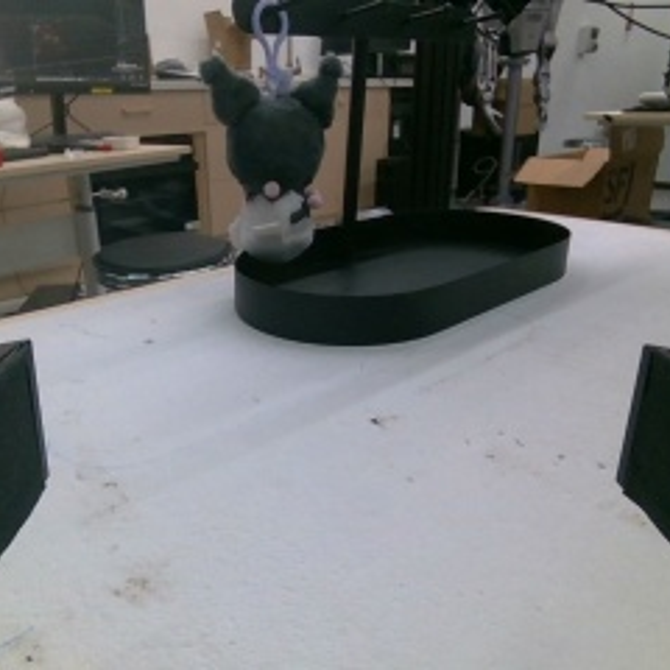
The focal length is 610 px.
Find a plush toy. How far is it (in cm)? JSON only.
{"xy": [277, 121], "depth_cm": 36.3}
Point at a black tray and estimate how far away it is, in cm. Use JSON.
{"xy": [395, 274], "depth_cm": 46.3}
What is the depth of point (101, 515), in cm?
20.6
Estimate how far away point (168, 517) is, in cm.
20.4
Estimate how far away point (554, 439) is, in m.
0.24
